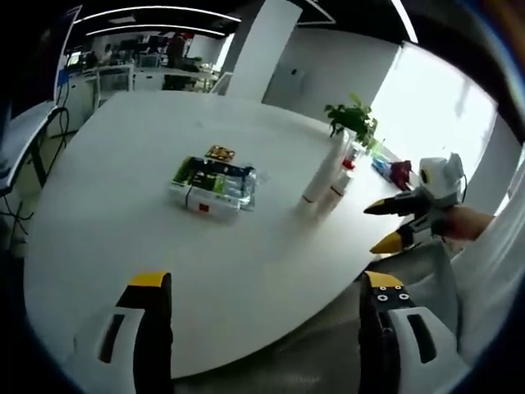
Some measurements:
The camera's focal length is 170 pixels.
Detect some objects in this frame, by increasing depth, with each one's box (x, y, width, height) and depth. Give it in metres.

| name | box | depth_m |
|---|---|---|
| white cylindrical bottle | [302, 129, 54, 75] | 0.285 |
| white cylindrical bottle | [316, 167, 36, 49] | 0.307 |
| clear plastic box | [169, 157, 87, 61] | 0.312 |
| green potted plant | [325, 94, 52, 56] | 0.875 |
| dark red object | [390, 160, 21, 31] | 0.943 |
| white chair | [209, 71, 24, 24] | 1.669 |

